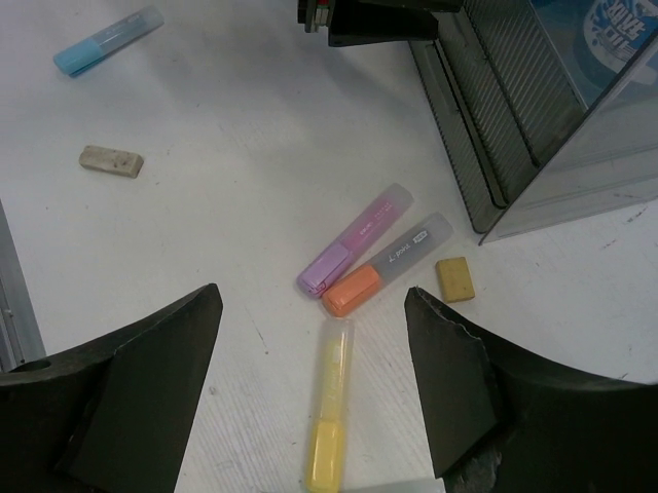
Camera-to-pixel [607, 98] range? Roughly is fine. ~170 mm.
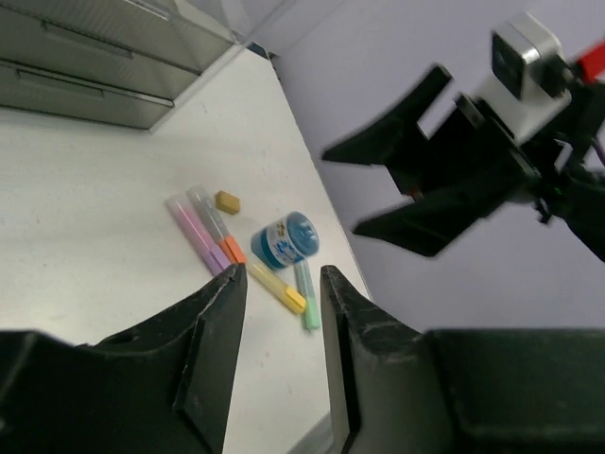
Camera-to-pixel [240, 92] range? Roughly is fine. ~656 mm.
